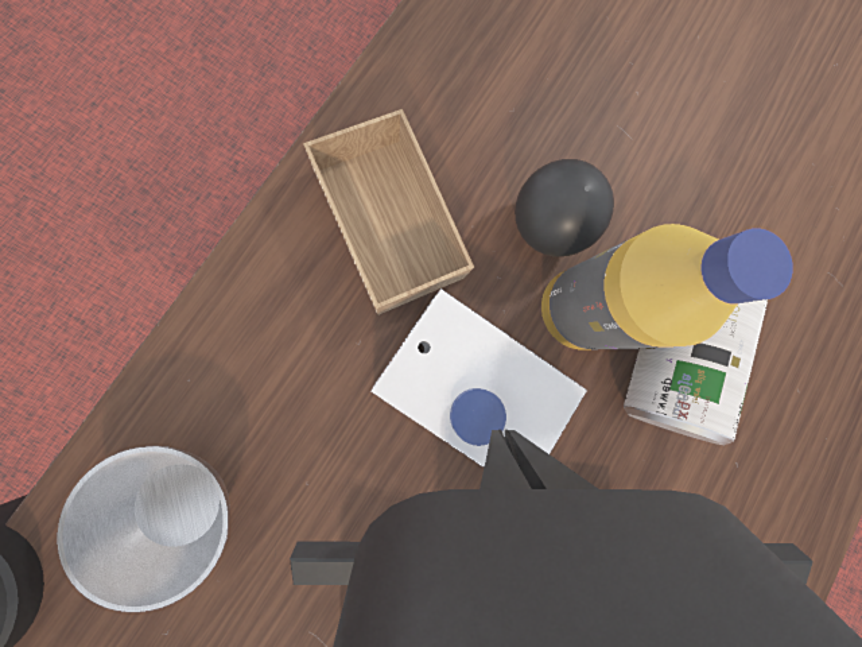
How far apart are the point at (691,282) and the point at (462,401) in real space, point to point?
~0.13 m
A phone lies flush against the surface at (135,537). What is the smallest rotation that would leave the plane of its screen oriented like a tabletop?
~53°
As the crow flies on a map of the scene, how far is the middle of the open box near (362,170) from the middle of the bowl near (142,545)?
~0.24 m
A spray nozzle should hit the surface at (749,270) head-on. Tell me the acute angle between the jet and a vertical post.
~0°
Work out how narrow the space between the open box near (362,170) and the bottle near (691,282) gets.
~0.06 m
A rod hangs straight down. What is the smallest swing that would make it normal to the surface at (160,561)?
~57°
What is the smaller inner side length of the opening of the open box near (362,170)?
~0.07 m
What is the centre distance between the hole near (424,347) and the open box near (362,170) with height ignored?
~0.10 m
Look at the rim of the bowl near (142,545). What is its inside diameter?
~0.09 m
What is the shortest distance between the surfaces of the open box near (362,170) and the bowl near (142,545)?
~0.14 m
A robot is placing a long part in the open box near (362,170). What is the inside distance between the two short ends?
~0.12 m
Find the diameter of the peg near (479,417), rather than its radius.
~0.03 m
